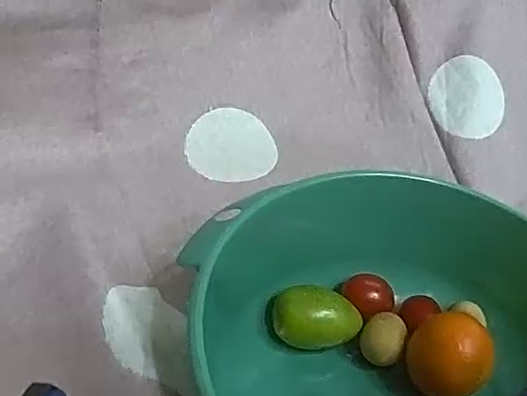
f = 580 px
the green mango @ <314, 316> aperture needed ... 0.032 m
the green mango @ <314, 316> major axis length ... 0.047 m
